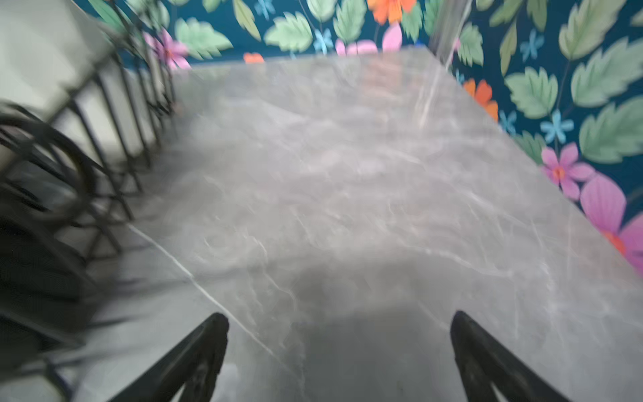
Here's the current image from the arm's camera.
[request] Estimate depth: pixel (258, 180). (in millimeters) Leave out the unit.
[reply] 218
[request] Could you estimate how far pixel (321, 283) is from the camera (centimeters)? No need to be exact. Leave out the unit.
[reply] 16
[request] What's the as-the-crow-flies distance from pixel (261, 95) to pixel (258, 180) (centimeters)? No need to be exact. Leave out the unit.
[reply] 15
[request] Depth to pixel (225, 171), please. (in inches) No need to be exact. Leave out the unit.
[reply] 9
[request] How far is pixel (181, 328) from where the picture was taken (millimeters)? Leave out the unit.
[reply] 144
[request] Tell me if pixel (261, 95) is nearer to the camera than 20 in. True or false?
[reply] true
